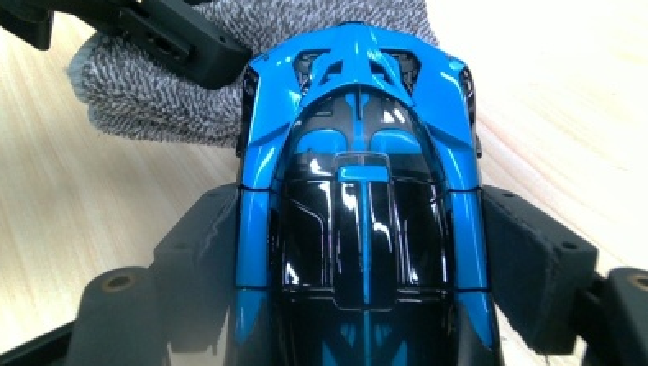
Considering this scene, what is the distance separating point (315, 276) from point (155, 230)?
153mm

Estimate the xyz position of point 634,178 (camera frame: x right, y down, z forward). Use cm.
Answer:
(17.3, -0.3, 19.7)

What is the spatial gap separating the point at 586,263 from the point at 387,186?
0.039 metres

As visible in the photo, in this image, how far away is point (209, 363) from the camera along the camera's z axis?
6.47 inches

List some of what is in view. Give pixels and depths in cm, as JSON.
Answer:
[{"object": "car", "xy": [358, 194], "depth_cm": 8.0}, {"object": "cloth", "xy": [164, 97], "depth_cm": 13.1}]

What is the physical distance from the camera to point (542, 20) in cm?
26.6

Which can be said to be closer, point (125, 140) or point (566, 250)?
point (566, 250)

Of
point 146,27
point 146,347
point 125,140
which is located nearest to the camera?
point 146,347

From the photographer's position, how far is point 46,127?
0.806 feet

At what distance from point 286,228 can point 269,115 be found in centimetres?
2.8

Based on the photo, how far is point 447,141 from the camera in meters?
0.083

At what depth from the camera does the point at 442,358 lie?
3.02 inches

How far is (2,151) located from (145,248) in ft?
0.448

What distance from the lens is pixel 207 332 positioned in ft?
0.224

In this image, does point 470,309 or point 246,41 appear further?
point 246,41

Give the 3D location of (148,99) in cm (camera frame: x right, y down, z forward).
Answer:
(-6.4, -3.0, 12.9)

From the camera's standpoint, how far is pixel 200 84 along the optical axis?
0.435 ft

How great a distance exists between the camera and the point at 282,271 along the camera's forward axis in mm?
80
